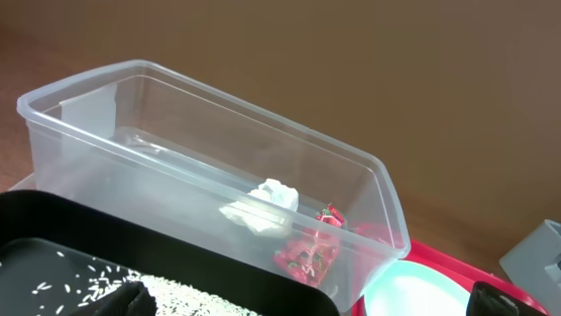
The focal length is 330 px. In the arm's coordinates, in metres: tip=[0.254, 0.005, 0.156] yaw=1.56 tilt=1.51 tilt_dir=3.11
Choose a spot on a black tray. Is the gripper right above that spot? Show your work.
Black tray: at (40, 225)
Spot straight below the gripper: below the image
Offset right in the image ≈ -0.163 m
Offset up in the image ≈ 0.137 m
Image right, in the arm's axes = (cos(yaw), sin(yaw)) = (cos(1.56), sin(1.56)) = (0.011, 1.000)
Image up, in the arm's axes = (-sin(yaw), cos(yaw)) = (-1.000, 0.011)
Move = offset right * image right + offset up * image up = -0.163 * (0.011, 1.000) + 0.137 * (-1.000, 0.011) = (-0.139, -0.161) m
Goal = tip + move = (0.254, 0.005) + (-0.139, -0.161) = (0.115, -0.156) m
Distance to move = sqrt((-0.139)^2 + (-0.161)^2) = 0.213 m
Lined up (within 0.02 m)? 0.213 >= 0.02, so no
